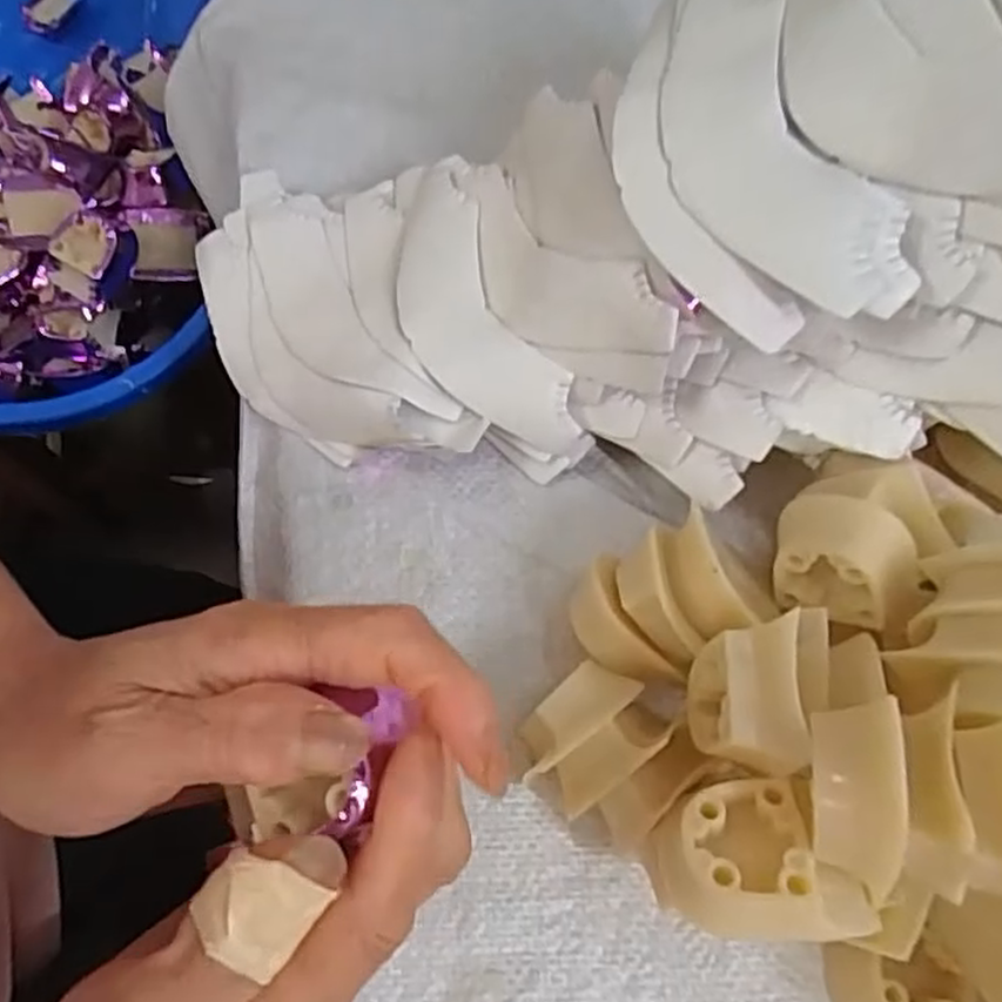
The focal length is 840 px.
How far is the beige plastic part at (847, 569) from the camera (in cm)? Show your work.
Opposite edges: (772, 566), (919, 566)
True span ≈ 4.4 cm
Apparent span = 919 - 772 = 147 px
Distance from the camera = focal length · true span / apparent span = 840 · 4.4 / 147 = 25.1 cm
